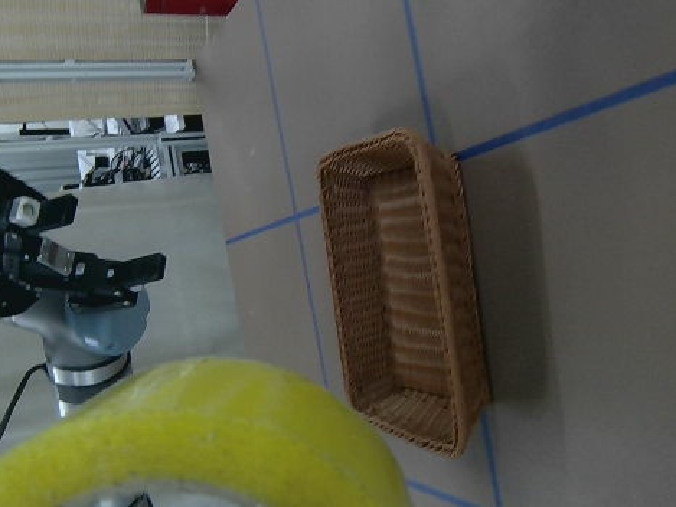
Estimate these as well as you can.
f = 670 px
Prompt: Is the gap between the camera and the spot at [118, 229] smaller than 400 centimetres? True or false?
Response: true

Prompt: How do the basket at [399, 294] and the spot at [590, 478] compare, which is closer to the camera?
Response: the spot at [590, 478]

Prompt: In this picture, how far from the camera is the spot at [118, 346]?
Response: 60.0 centimetres

Prompt: the camera and the spot at [317, 68] less than 57 centimetres apart? True or false?
Response: false

Prompt: Work out how far the spot at [234, 363] is from the camera's viewpoint.
Response: 16.1 centimetres

Prompt: Say how far the basket at [399, 294] is from the spot at [118, 346].
Response: 36.4 centimetres

Prompt: which is nearer, the spot at [291, 113] or the spot at [389, 56]
Response: the spot at [389, 56]

